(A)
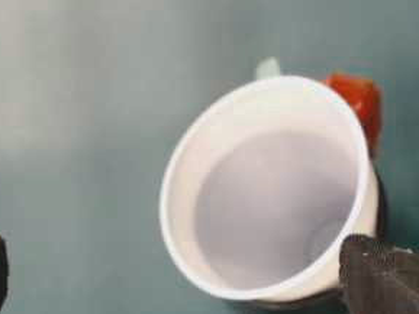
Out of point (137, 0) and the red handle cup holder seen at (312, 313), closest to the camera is the red handle cup holder seen at (312, 313).
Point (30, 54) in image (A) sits 47 cm from the camera.
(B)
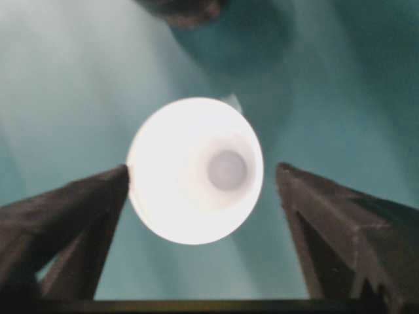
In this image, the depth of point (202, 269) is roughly 30 cm.
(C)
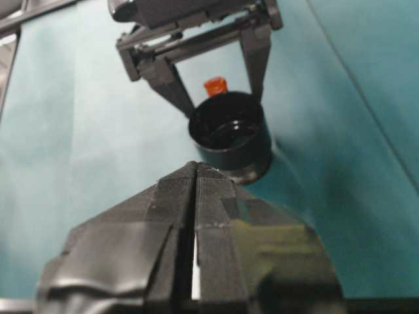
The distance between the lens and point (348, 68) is 46 cm.
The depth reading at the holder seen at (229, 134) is 40 cm.
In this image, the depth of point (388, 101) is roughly 42 cm.
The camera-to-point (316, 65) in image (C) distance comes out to 48 cm.
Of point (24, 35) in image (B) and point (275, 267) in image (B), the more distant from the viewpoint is point (24, 35) in image (B).
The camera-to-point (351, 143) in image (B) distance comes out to 27 cm.
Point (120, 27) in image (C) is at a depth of 65 cm.
